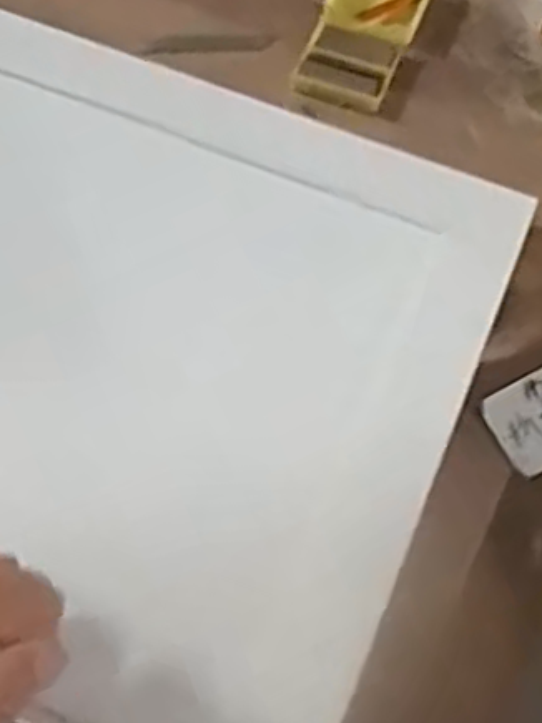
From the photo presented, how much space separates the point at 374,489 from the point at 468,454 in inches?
3.02

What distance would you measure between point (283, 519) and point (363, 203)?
219 millimetres

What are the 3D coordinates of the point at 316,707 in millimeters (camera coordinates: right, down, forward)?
(25, 170, 541)

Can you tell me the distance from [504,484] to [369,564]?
0.115m

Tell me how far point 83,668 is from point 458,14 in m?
0.567

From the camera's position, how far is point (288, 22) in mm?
804

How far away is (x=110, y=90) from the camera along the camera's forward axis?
28.11 inches

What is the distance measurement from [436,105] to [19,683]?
0.511m

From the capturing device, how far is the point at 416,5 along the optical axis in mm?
804

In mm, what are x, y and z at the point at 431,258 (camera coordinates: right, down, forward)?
(106, -68, 660)

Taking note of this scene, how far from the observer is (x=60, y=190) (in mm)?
762

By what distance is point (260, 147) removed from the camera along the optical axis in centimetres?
69.6

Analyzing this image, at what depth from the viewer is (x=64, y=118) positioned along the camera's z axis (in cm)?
73.5

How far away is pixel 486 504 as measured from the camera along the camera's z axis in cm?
62.5

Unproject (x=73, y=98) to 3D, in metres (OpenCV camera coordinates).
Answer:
(-0.141, -0.189, 0.726)

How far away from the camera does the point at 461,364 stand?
61.3 cm

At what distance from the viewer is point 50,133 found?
0.742 m
